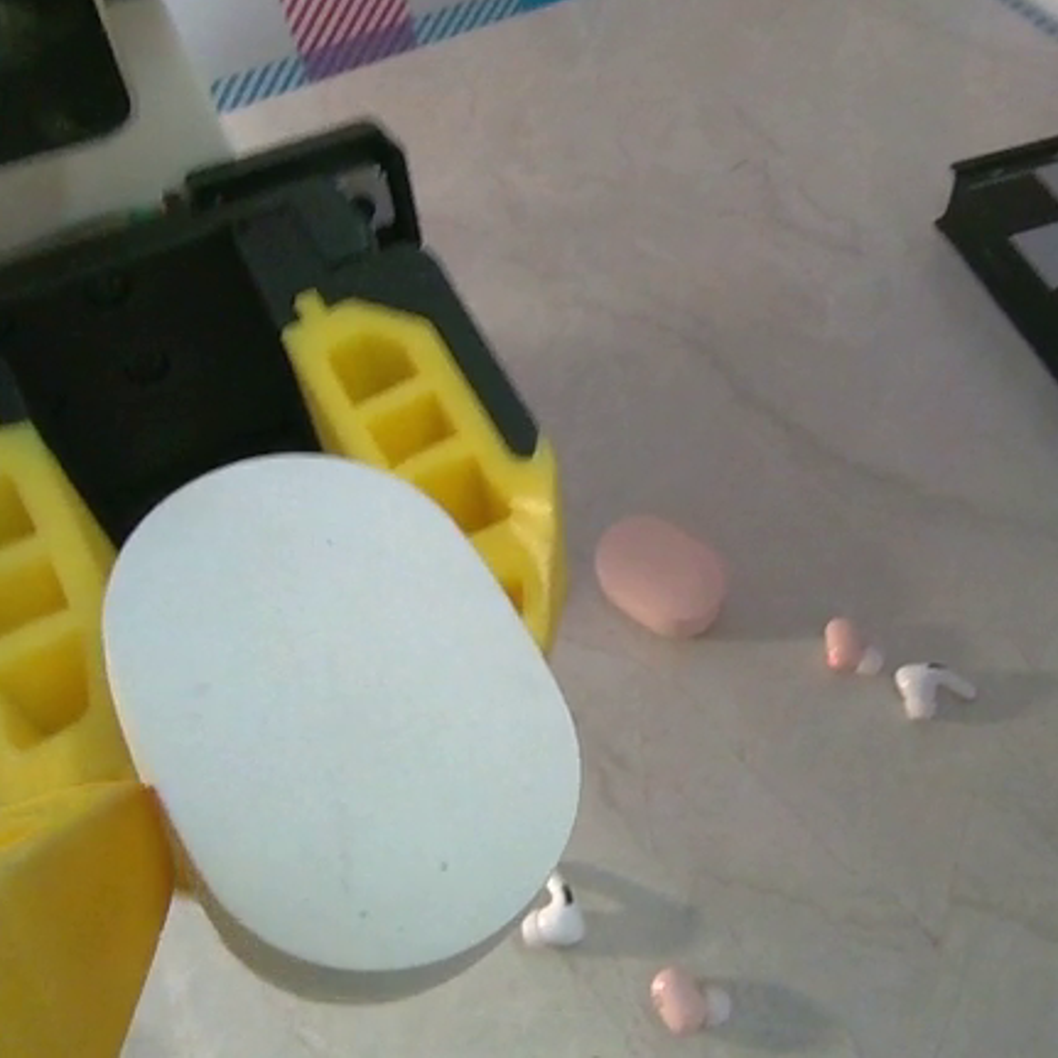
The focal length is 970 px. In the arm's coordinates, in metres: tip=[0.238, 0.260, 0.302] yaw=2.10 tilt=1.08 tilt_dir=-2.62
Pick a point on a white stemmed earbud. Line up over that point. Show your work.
White stemmed earbud: at (556, 924)
Where the gripper would land: below the image
Offset right in the image ≈ -0.031 m
Offset up in the image ≈ 0.042 m
Image right, in the arm's axes = (cos(yaw), sin(yaw)) = (cos(2.10), sin(2.10)) = (-0.505, 0.863)
Image up, in the arm's axes = (-sin(yaw), cos(yaw)) = (-0.863, -0.505)
Move = offset right × image right + offset up × image up = -0.031 × (-0.505, 0.863) + 0.042 × (-0.863, -0.505) = (-0.021, -0.048) m
Goal = tip + move = (0.238, 0.260) + (-0.021, -0.048) = (0.217, 0.212) m
Distance to move = √((-0.021)² + (-0.048)²) = 0.052 m
Lined up before moving (within 0.02 m)? 0.052 ≥ 0.02, so no
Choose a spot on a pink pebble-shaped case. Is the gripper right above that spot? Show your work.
Pink pebble-shaped case: at (659, 573)
Where the gripper would land: below the image
Offset right in the image ≈ 0.007 m
Offset up in the image ≈ 0.177 m
Image right, in the arm's axes = (cos(yaw), sin(yaw)) = (cos(2.10), sin(2.10)) = (-0.505, 0.863)
Image up, in the arm's axes = (-sin(yaw), cos(yaw)) = (-0.863, -0.505)
Move = offset right × image right + offset up × image up = 0.007 × (-0.505, 0.863) + 0.177 × (-0.863, -0.505) = (-0.156, -0.083) m
Goal = tip + move = (0.238, 0.260) + (-0.156, -0.083) = (0.082, 0.177) m
Distance to move = √((-0.156)² + (-0.083)²) = 0.177 m
Lined up (within 0.02 m)? 0.177 ≥ 0.02, so no
